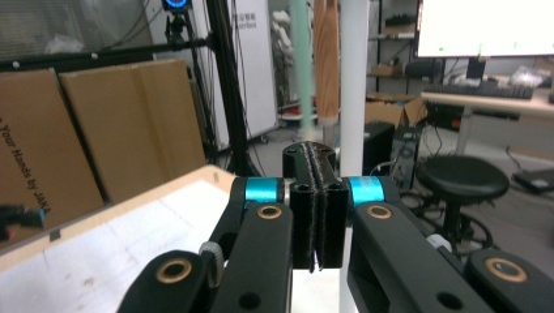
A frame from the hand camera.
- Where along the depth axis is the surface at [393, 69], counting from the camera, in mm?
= 2957
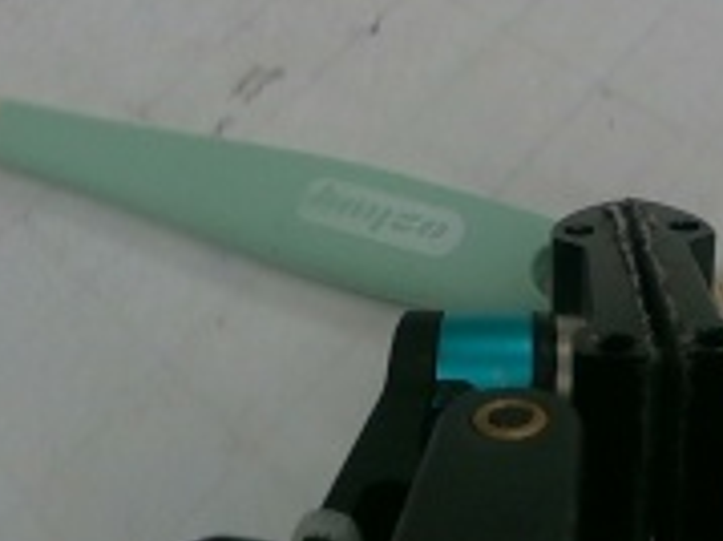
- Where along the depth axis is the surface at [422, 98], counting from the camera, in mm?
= 136
